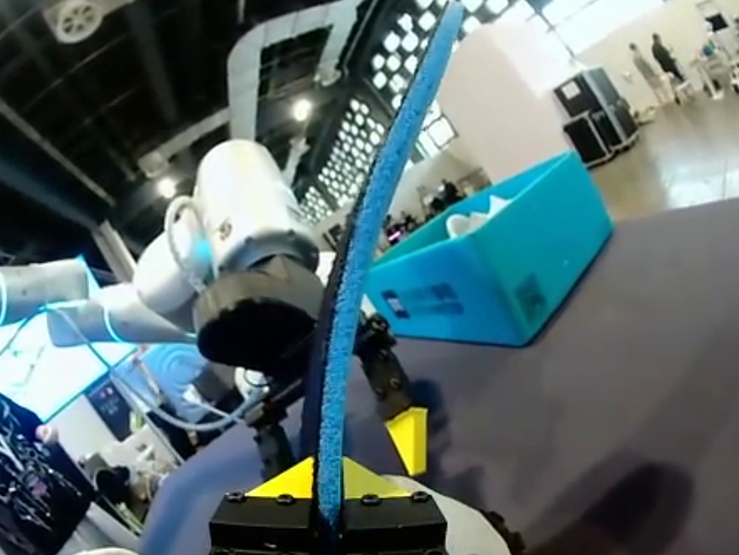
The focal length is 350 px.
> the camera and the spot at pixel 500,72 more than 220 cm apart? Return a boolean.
true
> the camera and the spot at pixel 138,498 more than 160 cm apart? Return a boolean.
true
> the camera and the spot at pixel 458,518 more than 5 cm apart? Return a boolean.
true
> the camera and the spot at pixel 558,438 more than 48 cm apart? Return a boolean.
false
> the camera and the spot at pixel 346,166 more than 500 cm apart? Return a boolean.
true
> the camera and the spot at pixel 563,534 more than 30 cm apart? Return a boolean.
false
